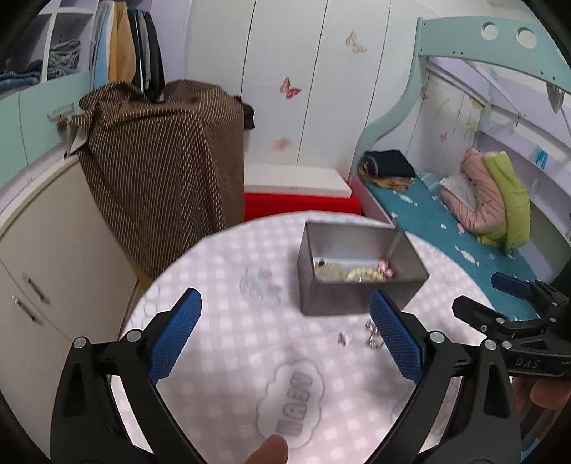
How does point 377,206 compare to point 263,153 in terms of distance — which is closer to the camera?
point 377,206

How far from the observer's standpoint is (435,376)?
0.147ft

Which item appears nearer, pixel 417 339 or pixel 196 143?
pixel 417 339

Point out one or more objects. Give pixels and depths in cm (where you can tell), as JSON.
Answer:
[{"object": "pearl bracelet", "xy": [364, 274]}, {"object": "small pink stud", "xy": [343, 337], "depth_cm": 21.7}, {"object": "pink checked cloth", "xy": [228, 361], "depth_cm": 18.4}, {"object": "silver chain", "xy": [373, 334]}, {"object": "grey metal box", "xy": [360, 293], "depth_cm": 21.1}]

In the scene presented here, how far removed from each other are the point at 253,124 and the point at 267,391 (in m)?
1.192

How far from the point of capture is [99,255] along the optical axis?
59.2 cm

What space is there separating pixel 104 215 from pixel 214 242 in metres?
0.645

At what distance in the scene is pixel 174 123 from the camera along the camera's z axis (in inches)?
18.44

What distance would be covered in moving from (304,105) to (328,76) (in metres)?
0.240

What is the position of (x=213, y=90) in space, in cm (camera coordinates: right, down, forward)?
(-27.4, -52.5, 67.3)

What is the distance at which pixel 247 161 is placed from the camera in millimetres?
1336

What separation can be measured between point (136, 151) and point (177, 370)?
597 mm

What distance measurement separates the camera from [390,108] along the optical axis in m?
1.159

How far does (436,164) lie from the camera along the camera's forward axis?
1415 mm

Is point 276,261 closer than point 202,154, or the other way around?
point 276,261

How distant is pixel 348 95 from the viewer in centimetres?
110.8

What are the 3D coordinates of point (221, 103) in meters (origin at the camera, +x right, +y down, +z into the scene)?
(-0.230, -0.446, 0.660)

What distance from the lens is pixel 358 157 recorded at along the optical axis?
1.344 m
